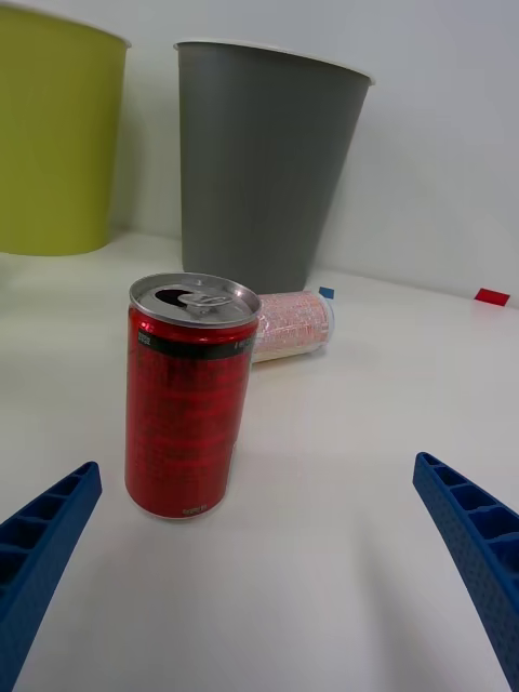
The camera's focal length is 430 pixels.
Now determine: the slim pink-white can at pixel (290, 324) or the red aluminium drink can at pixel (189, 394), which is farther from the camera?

The slim pink-white can.

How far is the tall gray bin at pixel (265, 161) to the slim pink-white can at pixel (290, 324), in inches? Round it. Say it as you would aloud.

Seven inches.

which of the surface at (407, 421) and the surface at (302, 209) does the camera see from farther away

The surface at (302, 209).

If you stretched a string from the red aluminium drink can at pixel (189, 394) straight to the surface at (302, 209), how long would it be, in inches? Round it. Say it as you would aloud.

Thirteen inches.

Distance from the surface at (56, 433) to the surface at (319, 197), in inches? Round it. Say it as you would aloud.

Thirteen inches.

